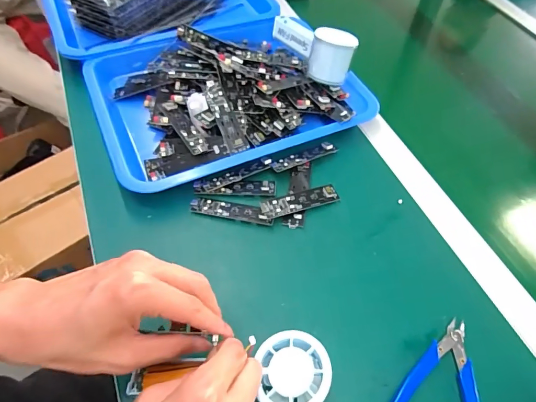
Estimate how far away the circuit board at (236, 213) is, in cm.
40.4
